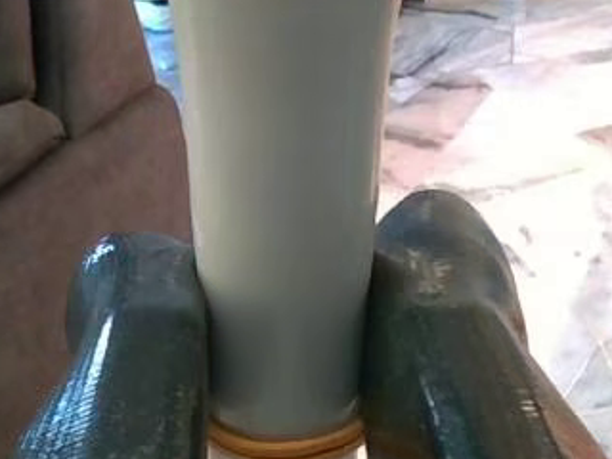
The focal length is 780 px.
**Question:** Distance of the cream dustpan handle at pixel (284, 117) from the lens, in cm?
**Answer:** Looks like 7.2 centimeters.

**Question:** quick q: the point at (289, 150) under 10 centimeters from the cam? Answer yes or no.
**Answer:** yes

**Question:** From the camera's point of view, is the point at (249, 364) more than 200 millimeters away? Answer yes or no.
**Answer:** no

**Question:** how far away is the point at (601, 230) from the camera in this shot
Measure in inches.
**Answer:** I'd estimate 54.6 inches.

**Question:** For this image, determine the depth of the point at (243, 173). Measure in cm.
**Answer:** Its depth is about 7.6 centimeters.

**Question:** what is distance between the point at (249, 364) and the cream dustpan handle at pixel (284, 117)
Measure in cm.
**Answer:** I'd say 3.0 centimeters.

